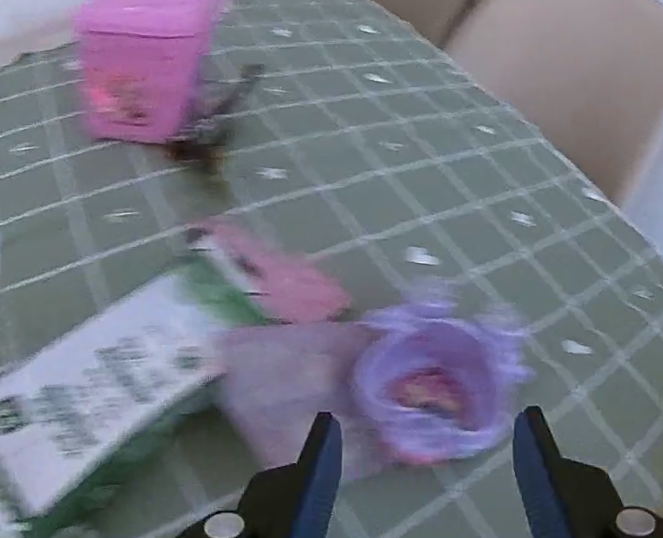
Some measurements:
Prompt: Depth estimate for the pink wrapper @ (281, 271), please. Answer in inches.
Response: It's about 11 in away.

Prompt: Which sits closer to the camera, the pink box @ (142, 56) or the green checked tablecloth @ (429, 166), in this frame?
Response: The pink box is closest.

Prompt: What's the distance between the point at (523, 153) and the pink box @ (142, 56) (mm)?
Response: 313 mm

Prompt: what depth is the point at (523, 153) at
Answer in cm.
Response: I'd estimate 42 cm.

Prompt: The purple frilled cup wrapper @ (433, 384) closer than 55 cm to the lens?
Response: yep

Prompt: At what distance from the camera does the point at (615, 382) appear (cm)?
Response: I'd estimate 28 cm.

